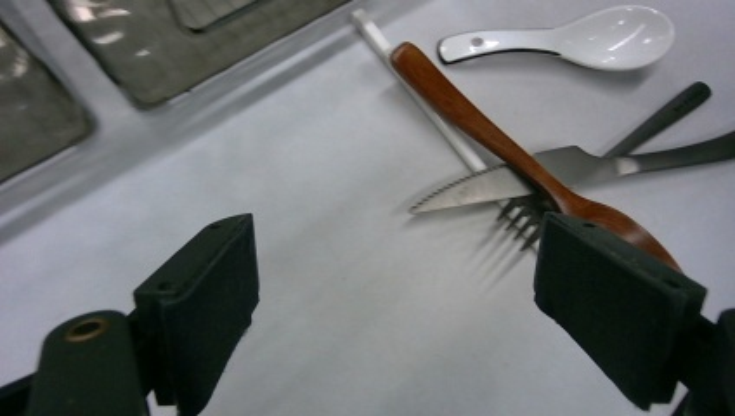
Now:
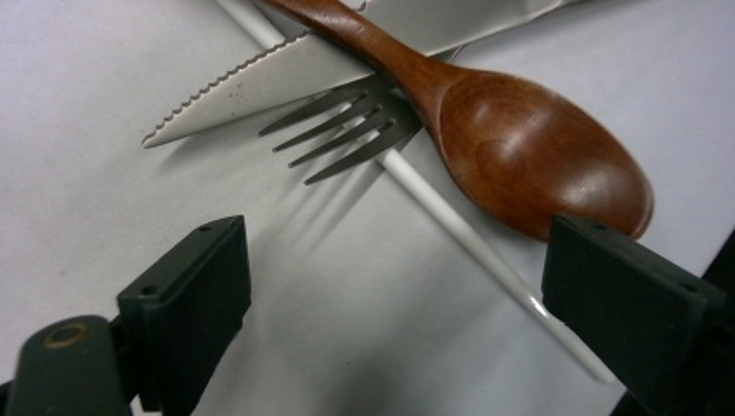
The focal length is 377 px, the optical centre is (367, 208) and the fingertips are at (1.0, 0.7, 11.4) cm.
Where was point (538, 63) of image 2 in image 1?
[619, 199]
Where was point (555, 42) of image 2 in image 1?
[630, 189]
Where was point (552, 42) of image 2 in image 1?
[628, 189]
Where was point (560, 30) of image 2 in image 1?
[633, 183]
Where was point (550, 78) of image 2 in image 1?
[626, 211]
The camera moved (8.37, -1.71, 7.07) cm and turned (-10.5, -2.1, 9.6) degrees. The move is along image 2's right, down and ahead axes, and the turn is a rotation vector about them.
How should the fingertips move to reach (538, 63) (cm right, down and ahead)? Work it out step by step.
Same point in image 1: (619, 199)
Lens distortion: small
With the camera's turn undone = (619, 199) rotated by (10.5, 2.1, -9.6) degrees = (637, 82)
Parallax in x = 637 - 538 = 99 px
Pixels from centre = 637 - 367 = 270 px
Depth = (focal length * move right - pixels from centre * move ahead) / parallax = (377 * 8.37 - 270 * 7.07) / 99 = (3155.49 - 1908.9) / 99 = 1246.59 / 99 = 12.6 cm
Right of the camera = (x - centre x) * depth / focal length = (538 - 367) * 12.6 / 377 = 5.7 cm
Down from the camera = (y - centre y) * depth / focal length = (63 - 208) * 12.6 / 377 = -4.8 cm
From the fingertips = (right, down, depth) - fingertips = (5.7, -4.8, 12.6) - (1.0, 0.7, 11.4) = (4.7, -5.5, 1.2) cm
Between the fingers? no
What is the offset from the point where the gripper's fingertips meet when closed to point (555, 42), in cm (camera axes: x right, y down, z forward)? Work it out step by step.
Same point in image 1: (630, 189)
Lens distortion: small
With the camera's turn undone = (630, 189) rotated by (10.5, 2.1, -9.6) degrees = (648, 69)
Parallax in x = 648 - 555 = 93 px
Pixels from centre = 648 - 367 = 281 px
Depth = (focal length * move right - pixels from centre * move ahead) / parallax = (377 * 8.37 - 281 * 7.07) / 93 = (3155.49 - 1986.67) / 93 = 1168.82 / 93 = 12.6 cm
Right of the camera = (x - centre x) * depth / focal length = (555 - 367) * 12.6 / 377 = 6.3 cm
Down from the camera = (y - centre y) * depth / focal length = (42 - 208) * 12.6 / 377 = -5.5 cm
From the fingertips = (right, down, depth) - fingertips = (6.3, -5.5, 12.6) - (1.0, 0.7, 11.4) = (5.3, -6.2, 1.2) cm
Between the fingers? no
